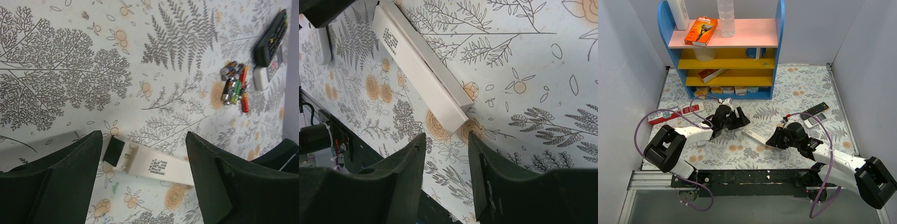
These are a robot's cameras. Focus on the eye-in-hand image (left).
the batteries at (234,86) distance from fingertips (cm): 23.9
the black remote at (271,35) distance from fingertips (cm): 37.5
